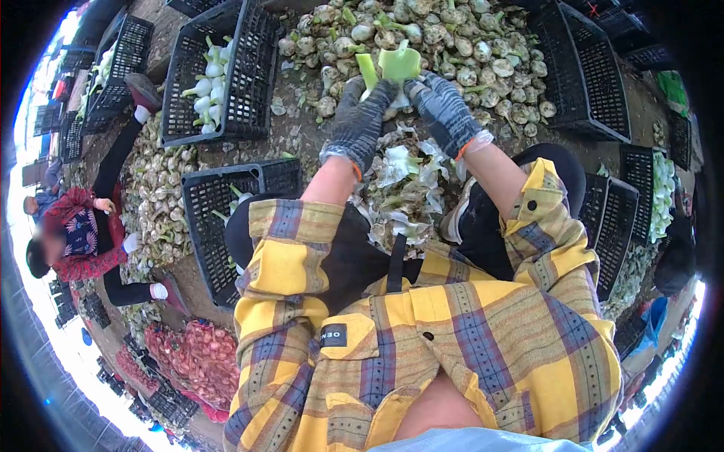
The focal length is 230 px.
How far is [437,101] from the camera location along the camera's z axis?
0.21m

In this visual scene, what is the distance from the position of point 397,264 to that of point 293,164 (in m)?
0.41

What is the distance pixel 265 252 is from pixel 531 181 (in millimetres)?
314

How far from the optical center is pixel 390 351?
21.4cm

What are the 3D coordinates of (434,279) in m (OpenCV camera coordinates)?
(0.122, 0.088, 0.347)

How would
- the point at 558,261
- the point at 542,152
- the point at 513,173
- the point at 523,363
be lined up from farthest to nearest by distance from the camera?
the point at 542,152 → the point at 513,173 → the point at 558,261 → the point at 523,363

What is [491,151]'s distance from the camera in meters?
0.22

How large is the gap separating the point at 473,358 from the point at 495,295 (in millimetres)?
78

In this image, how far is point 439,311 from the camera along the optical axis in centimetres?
24.2

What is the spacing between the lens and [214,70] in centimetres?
51.9

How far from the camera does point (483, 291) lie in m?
0.24

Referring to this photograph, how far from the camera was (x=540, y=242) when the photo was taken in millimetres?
221

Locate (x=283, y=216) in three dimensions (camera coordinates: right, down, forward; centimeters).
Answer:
(-8.8, -0.9, 26.4)

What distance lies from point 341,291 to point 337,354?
193 mm

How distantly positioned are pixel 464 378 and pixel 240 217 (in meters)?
0.32

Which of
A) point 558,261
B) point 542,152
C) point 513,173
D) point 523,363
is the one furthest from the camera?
point 542,152

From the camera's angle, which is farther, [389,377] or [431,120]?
[431,120]

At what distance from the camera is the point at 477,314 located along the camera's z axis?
0.22 m

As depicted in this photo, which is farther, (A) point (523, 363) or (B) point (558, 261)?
(B) point (558, 261)

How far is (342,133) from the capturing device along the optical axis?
0.26 metres

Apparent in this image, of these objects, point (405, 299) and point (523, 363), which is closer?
point (523, 363)

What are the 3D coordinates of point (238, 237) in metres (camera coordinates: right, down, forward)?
(-0.166, 0.019, 0.293)

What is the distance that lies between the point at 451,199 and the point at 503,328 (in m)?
0.53
